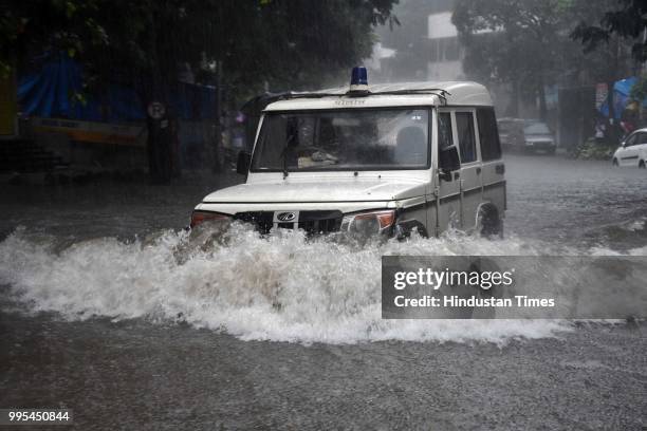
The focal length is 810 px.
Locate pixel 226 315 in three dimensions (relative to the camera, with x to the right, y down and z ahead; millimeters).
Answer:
(-745, 769, 6270)

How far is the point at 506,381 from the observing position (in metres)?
4.80

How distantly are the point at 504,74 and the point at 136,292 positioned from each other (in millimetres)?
45275

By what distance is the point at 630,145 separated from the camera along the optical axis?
24.7 metres

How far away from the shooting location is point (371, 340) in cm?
575

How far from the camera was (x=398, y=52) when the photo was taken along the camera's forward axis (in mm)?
78125

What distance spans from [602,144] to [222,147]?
20021 millimetres

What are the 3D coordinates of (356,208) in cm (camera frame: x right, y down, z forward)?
(26, -5, 624)

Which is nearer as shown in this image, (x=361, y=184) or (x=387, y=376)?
(x=387, y=376)

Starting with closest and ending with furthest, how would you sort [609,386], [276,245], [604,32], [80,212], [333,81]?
[609,386], [276,245], [80,212], [604,32], [333,81]

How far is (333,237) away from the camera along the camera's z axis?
6.21 metres

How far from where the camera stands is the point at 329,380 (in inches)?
191

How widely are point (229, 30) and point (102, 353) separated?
50.1 ft

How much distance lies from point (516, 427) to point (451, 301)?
2.13 meters

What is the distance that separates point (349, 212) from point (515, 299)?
146 centimetres

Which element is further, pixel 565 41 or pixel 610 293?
pixel 565 41

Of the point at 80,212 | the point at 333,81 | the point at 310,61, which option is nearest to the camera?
the point at 80,212

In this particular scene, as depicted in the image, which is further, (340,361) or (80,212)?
(80,212)

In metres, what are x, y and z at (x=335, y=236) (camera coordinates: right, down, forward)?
(0.09, 0.16, 6.20)

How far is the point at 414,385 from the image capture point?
476 centimetres

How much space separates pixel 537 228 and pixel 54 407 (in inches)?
418

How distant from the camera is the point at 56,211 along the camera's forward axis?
52.4 feet

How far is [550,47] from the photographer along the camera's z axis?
4562 centimetres
